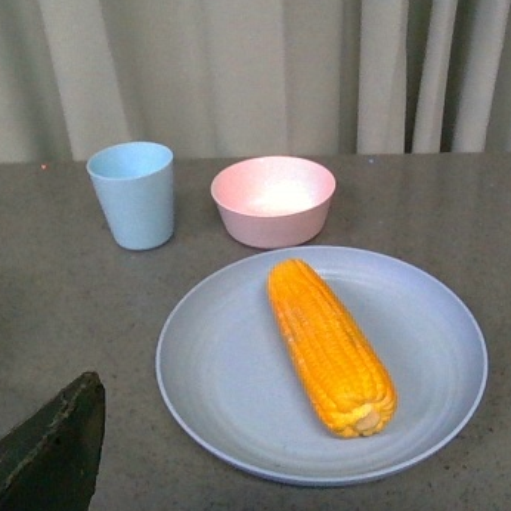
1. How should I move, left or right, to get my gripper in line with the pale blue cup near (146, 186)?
Left
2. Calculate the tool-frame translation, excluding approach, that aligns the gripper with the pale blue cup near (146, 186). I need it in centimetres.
Left by 13.9 centimetres, then down by 13.5 centimetres
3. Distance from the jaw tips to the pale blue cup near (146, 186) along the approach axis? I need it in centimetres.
39.3 centimetres
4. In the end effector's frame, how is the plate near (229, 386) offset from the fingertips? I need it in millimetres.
Left by 55 millimetres, then down by 209 millimetres, then forward by 226 millimetres
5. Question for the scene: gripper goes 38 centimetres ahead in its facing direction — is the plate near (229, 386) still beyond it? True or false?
False
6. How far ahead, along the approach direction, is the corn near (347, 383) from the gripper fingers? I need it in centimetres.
18.7 centimetres
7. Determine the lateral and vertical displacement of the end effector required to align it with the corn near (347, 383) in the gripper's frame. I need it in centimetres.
Right by 2.1 centimetres, then down by 17.1 centimetres
